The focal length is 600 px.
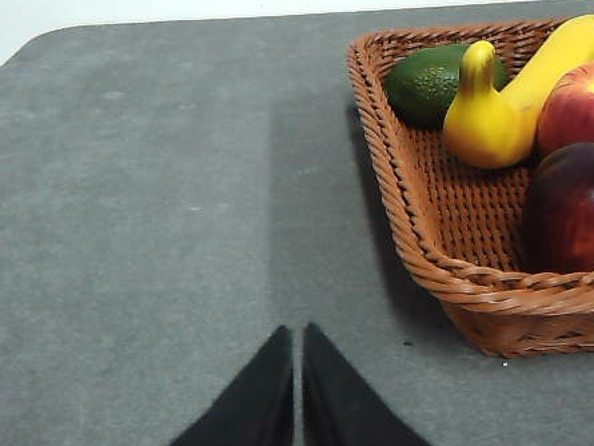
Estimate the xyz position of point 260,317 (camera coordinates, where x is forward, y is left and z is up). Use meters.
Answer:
(0.295, 0.017, -0.045)

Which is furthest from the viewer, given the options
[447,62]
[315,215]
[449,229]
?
[447,62]

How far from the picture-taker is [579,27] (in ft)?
1.324

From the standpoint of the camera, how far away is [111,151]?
0.438 meters

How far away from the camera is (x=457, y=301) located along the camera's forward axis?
0.710 feet

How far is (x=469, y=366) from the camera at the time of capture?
26.5 cm

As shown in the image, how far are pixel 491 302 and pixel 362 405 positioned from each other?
0.449 ft

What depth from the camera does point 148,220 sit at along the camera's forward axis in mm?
365

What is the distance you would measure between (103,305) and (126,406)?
0.067 meters

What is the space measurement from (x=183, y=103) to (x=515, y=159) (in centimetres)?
27.7

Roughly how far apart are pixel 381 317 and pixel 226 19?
505 millimetres

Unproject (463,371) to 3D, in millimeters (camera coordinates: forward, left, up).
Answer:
(263, -71, -64)

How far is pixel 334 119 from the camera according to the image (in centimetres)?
46.6

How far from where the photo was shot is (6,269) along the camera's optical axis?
0.333 metres

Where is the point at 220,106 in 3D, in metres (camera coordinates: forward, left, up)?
(0.494, 0.063, 0.096)

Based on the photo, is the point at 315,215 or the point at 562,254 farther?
the point at 315,215

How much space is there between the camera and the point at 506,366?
26.4 cm

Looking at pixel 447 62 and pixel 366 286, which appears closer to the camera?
pixel 366 286

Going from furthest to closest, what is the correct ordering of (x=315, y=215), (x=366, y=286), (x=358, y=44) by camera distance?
(x=358, y=44) > (x=315, y=215) > (x=366, y=286)

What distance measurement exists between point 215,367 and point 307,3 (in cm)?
52.5

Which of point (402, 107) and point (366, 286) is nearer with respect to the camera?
point (366, 286)

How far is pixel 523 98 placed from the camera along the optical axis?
35.1 centimetres

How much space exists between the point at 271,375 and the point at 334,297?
20.6cm
